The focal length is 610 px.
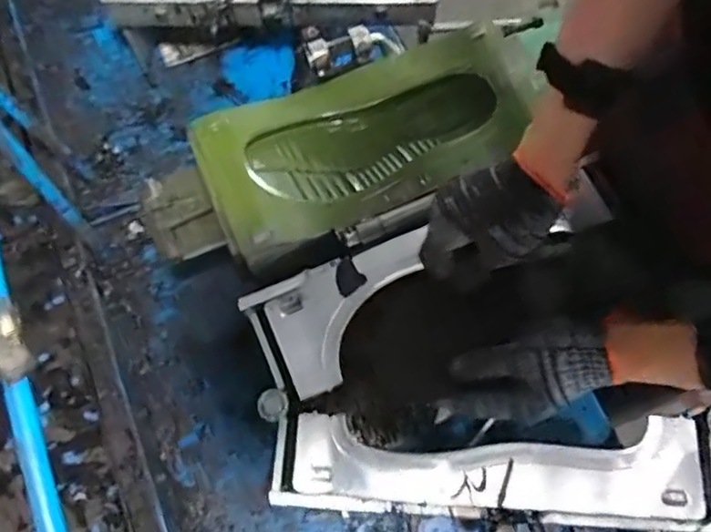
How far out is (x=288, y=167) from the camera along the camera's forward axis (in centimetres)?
66.1

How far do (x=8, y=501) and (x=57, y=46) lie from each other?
1.016m

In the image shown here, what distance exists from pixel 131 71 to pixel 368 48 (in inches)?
16.10

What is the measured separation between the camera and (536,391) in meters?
0.496

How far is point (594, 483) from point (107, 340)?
565 millimetres

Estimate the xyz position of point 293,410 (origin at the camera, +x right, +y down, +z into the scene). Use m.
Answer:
(-0.057, 0.133, 0.564)

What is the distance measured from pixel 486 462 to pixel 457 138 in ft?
1.067

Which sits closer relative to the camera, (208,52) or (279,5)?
(279,5)

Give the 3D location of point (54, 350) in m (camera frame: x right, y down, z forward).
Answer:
(-0.748, 0.209, 1.520)

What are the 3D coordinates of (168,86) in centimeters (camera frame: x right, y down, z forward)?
(-27.1, -26.0, 88.5)

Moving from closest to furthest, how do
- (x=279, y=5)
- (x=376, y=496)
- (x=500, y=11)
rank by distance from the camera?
(x=376, y=496)
(x=279, y=5)
(x=500, y=11)

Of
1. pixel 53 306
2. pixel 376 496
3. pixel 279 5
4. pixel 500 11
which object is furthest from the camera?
pixel 500 11

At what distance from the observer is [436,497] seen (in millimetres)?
526

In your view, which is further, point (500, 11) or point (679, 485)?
point (500, 11)

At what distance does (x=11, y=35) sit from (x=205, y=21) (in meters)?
0.394

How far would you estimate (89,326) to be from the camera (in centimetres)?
75.6

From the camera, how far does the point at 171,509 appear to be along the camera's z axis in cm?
68.7

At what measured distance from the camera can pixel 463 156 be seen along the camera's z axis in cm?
63.7

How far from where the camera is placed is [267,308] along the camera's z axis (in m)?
0.594

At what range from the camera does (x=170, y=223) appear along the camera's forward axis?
62.1 centimetres

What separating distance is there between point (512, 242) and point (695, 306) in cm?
14.1

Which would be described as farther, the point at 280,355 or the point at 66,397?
the point at 66,397

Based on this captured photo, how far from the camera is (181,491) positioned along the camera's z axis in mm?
695
